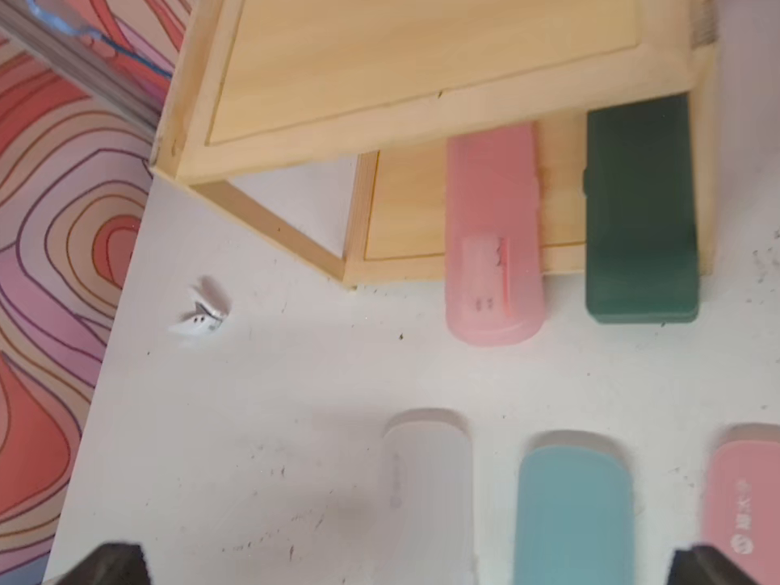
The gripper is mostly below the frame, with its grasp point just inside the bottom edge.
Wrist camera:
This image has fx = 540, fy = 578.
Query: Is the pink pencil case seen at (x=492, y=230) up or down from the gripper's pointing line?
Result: down
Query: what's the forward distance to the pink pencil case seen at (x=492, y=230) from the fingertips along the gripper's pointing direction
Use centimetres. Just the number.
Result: 34
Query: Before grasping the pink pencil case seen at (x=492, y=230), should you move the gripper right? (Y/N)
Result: Y
